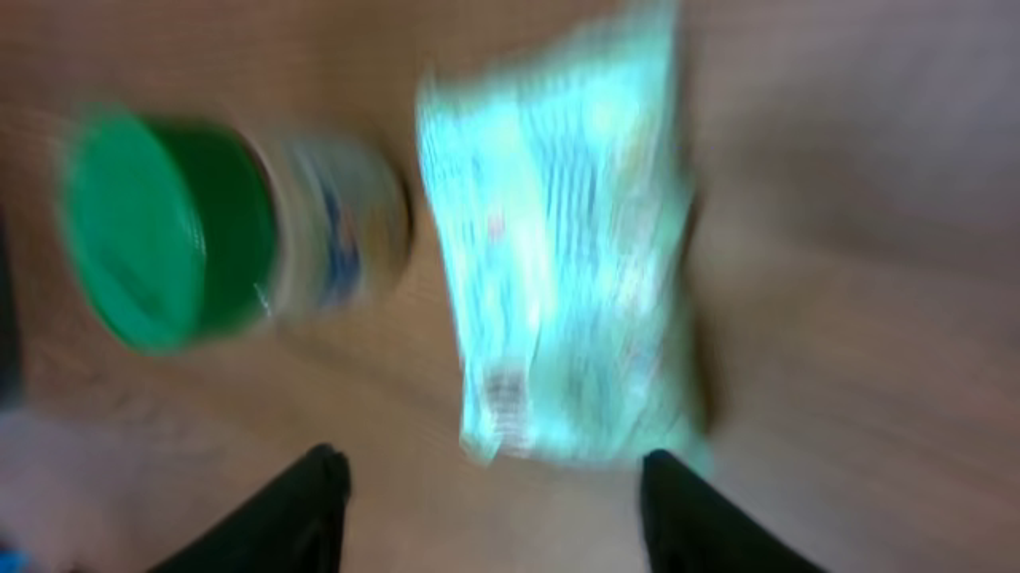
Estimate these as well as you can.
How distant is the teal packet at x=558, y=190 from the round green cap at x=168, y=206, in inches? Answer in JSON. -> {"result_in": 3.9}
What's the grasp width for the jar, in inches? Answer in JSON. -> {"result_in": 2.3}
